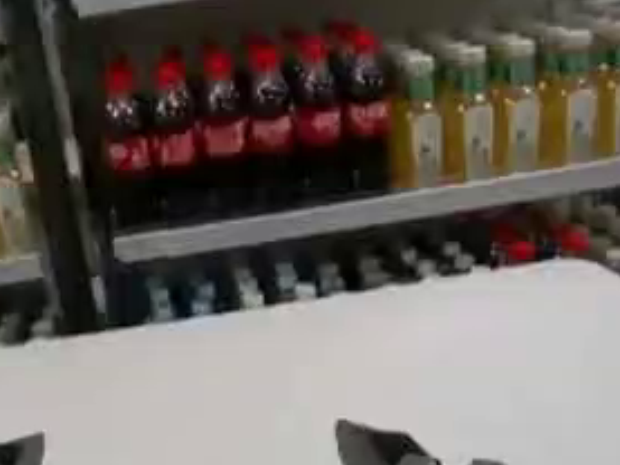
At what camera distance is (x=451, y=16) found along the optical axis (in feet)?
4.751

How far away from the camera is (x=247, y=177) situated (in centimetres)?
113.5

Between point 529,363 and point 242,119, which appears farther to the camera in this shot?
point 242,119

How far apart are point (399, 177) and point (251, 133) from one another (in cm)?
23.6

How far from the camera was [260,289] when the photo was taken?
4.133 feet

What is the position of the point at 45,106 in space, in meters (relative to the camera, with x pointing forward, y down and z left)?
(0.940, -0.166, 0.345)

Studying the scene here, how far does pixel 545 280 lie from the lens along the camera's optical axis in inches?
25.39

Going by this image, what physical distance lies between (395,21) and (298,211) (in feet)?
1.615

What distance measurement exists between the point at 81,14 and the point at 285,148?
0.348m

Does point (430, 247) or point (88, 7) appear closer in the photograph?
point (88, 7)

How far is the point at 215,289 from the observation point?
1.275m

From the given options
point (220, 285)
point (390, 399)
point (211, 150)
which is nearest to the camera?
point (390, 399)

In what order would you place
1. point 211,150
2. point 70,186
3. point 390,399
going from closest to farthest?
point 390,399, point 70,186, point 211,150

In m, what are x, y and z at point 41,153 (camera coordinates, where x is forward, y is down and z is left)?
(0.951, -0.107, 0.357)

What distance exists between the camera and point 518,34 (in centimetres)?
125.1

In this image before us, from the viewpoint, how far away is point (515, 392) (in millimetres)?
477

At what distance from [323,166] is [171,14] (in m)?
0.408

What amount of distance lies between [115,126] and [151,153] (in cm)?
6.6

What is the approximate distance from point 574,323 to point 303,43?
27.20 inches

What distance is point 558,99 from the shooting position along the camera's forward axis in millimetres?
1172

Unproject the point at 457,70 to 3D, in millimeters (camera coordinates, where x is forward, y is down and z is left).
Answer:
(1144, -231, -205)

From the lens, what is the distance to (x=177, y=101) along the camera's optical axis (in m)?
1.086

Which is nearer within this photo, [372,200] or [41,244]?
[41,244]
